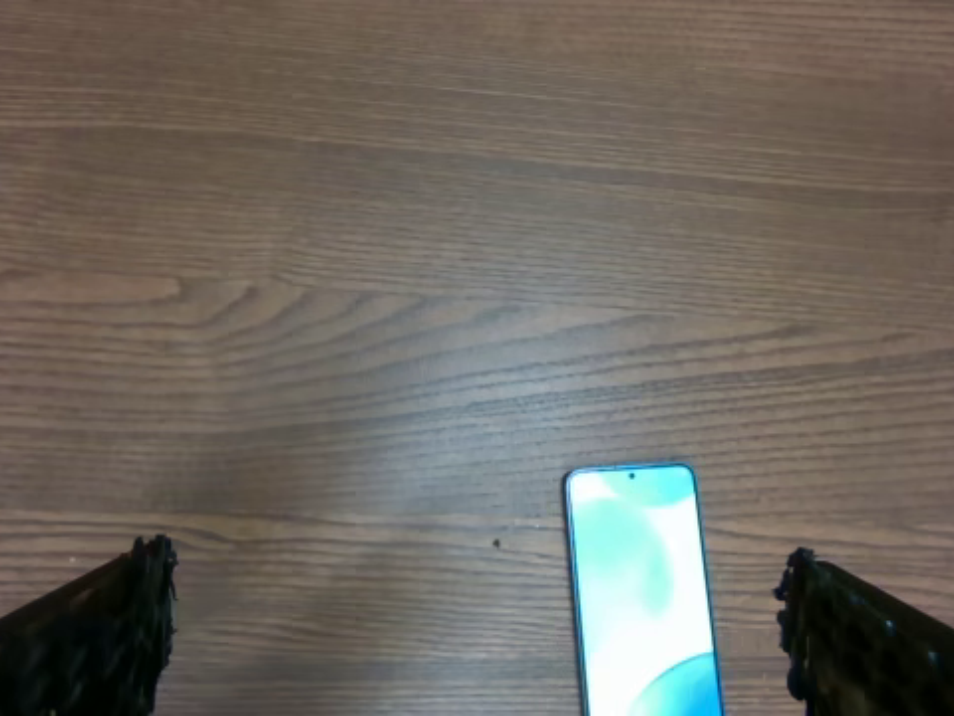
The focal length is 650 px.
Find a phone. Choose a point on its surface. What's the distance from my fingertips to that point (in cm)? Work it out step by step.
Where the fingertips would meet: at (478, 588), depth ≈ 9.5 cm
Phone: at (635, 534), depth ≈ 34.9 cm
Forward = object depth - fingertip depth = 34.9 - 9.5 = 25.4 cm
Right of the fingertips ≈ 8.2 cm
Down from the fingertips ≈ 6.0 cm
Total distance = sqrt(forward^2 + right^2 + down^2) = sqrt(25.4^2 + 8.2^2 + 6.0^2) = 27.4 cm
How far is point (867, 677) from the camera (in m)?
0.080
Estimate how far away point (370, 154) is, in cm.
37.9
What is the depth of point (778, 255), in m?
0.407
